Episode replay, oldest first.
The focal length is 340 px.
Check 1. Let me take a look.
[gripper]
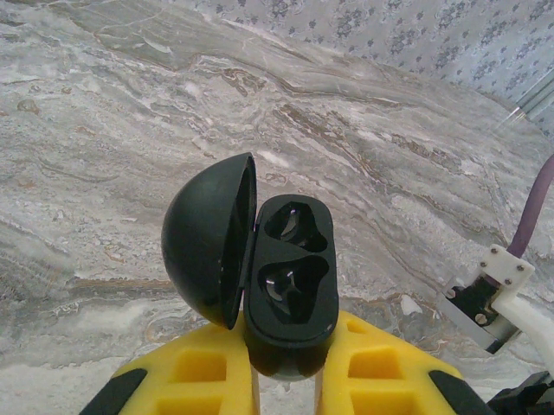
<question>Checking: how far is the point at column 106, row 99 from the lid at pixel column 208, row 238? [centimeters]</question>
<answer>27.6 cm.</answer>
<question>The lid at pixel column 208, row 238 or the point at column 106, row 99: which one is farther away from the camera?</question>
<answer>The point at column 106, row 99.</answer>
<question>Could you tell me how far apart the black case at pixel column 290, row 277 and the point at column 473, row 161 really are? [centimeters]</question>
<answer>54.0 cm.</answer>
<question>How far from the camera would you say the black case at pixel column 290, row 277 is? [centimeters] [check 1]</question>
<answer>8.0 cm.</answer>
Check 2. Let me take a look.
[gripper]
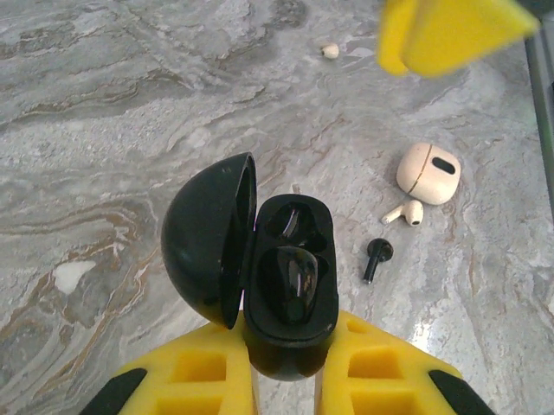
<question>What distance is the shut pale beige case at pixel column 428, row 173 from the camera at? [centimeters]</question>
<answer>25.3 cm.</answer>
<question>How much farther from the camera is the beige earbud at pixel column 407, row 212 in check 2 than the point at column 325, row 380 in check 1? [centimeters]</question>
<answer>18.5 cm.</answer>
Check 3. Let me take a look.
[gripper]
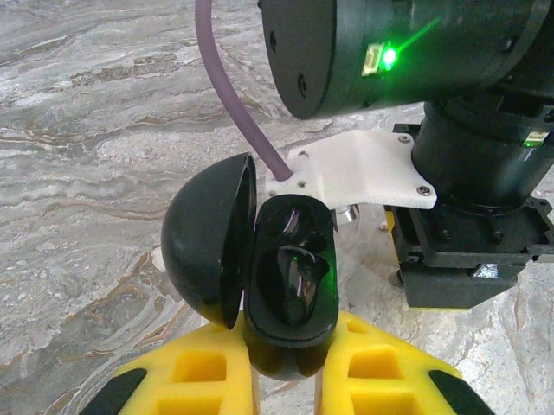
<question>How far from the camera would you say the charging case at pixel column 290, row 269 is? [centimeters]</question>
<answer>7.0 cm.</answer>
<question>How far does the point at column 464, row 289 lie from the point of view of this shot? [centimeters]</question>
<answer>15.4 cm.</answer>
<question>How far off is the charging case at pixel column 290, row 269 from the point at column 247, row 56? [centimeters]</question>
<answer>42.1 cm.</answer>
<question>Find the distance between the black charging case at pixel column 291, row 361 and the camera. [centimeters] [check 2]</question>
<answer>7.0 cm.</answer>
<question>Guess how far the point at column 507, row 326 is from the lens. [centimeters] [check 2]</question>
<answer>21.2 cm.</answer>
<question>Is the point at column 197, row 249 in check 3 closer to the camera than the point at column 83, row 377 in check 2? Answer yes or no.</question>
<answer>Yes.</answer>
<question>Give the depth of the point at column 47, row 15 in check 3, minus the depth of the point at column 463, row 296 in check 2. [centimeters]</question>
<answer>20.3 cm.</answer>
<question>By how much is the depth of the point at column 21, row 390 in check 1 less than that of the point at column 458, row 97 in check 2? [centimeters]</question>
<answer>20.9 cm.</answer>
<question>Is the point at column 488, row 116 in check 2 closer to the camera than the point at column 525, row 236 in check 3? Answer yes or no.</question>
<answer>No.</answer>
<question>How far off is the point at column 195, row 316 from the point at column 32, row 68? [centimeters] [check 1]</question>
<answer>24.3 cm.</answer>
